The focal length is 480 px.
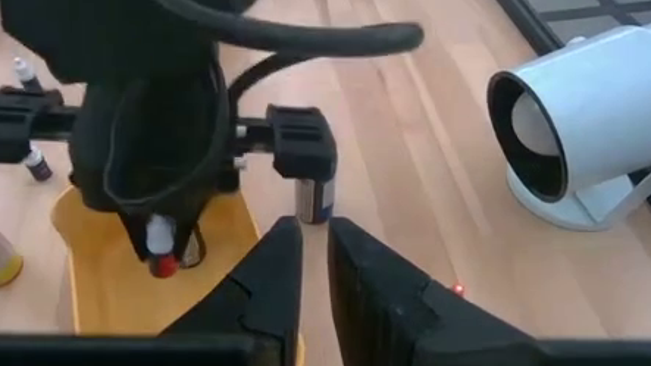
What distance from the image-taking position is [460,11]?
25.55 inches

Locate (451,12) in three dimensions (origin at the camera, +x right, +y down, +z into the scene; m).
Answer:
(0.164, -0.226, 0.646)

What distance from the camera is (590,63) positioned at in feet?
1.152

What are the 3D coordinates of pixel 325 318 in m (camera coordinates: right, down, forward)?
(-0.001, 0.106, 0.383)

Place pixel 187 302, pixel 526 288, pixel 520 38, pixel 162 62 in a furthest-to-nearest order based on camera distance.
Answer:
pixel 520 38 > pixel 526 288 > pixel 187 302 > pixel 162 62

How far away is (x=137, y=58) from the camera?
0.142m

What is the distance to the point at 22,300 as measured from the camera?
37.3 cm

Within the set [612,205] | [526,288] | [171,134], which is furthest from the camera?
[612,205]

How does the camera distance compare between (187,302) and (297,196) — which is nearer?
(187,302)

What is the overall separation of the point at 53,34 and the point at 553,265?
410mm

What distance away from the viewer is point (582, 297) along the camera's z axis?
1.331 feet

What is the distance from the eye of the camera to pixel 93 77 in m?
0.147

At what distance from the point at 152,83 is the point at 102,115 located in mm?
27

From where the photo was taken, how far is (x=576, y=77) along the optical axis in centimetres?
34.7

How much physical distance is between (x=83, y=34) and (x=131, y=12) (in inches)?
0.68

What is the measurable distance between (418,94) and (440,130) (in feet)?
0.185

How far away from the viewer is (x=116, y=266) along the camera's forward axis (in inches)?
15.45

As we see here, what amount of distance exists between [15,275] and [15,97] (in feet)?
0.763

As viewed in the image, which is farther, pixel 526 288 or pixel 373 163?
pixel 373 163

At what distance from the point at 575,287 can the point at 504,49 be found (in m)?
0.309

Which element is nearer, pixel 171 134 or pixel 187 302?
pixel 171 134

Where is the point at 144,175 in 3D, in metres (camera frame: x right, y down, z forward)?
(-0.071, -0.003, 0.182)

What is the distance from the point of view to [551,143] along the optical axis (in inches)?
14.89
